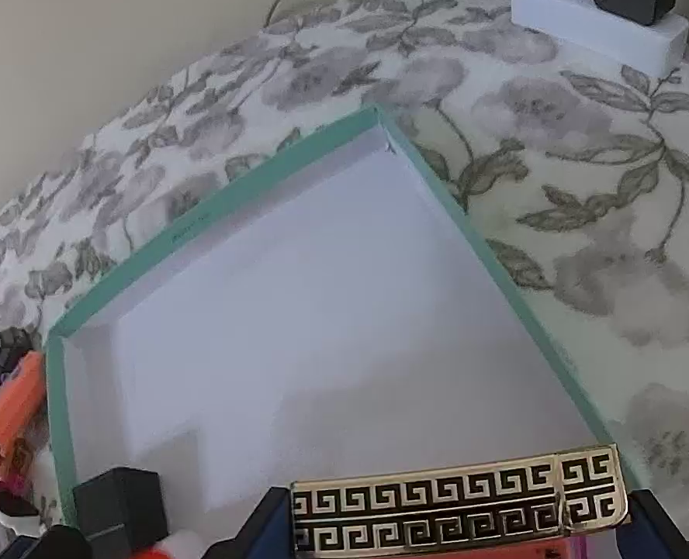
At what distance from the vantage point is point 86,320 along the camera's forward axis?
260 millimetres

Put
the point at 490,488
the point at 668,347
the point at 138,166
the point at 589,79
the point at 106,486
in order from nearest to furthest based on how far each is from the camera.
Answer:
the point at 490,488 < the point at 668,347 < the point at 106,486 < the point at 589,79 < the point at 138,166

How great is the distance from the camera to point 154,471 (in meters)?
0.210

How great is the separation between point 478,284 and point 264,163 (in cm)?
12.4

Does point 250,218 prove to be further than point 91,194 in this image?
No

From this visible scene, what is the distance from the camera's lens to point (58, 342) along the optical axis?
0.834 feet

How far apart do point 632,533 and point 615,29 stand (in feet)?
0.906

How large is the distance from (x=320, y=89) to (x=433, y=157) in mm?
113

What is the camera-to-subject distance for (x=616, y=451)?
90 mm

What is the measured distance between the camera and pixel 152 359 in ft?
0.796

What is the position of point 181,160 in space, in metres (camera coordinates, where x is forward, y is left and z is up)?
(0.326, 0.120, 0.088)

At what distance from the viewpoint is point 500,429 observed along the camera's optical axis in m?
0.161

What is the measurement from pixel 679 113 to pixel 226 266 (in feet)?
0.859

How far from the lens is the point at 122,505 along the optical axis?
17.5cm

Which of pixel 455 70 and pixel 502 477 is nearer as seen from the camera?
pixel 502 477

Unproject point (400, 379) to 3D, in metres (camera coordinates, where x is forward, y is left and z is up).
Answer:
(0.186, -0.022, -0.040)

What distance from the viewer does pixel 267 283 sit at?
0.235 m

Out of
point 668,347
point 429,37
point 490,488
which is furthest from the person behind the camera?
point 429,37

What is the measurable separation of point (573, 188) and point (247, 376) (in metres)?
0.175

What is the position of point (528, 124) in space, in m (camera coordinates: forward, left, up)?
(0.234, -0.094, 0.087)

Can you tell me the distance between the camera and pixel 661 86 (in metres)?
0.223

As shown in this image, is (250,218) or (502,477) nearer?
(502,477)

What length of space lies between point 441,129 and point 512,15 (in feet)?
0.405
